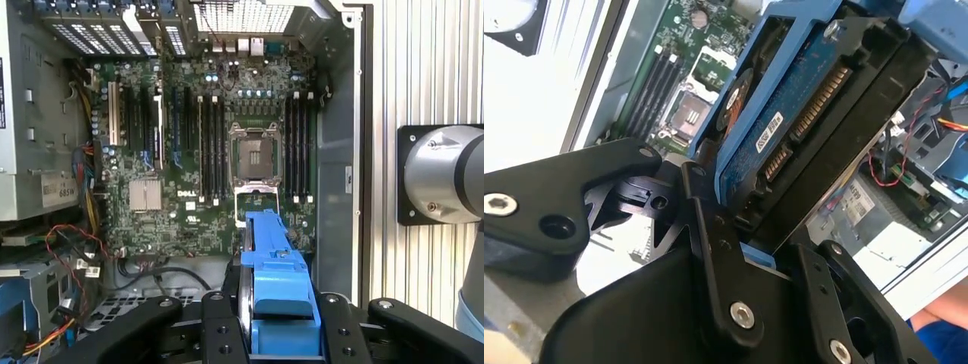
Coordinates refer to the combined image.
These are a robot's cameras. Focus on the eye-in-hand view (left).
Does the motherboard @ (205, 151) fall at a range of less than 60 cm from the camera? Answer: Yes.
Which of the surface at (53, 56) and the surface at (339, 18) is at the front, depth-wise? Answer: The surface at (339, 18).
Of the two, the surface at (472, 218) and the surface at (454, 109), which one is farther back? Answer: The surface at (454, 109).
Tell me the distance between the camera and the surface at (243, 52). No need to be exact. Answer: 41 cm.
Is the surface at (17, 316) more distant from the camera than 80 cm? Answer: No.
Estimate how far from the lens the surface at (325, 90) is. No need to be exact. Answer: 41 cm.
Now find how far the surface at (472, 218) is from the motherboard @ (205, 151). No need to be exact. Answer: 39 cm.
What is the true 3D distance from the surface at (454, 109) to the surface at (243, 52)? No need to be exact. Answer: 35 cm.
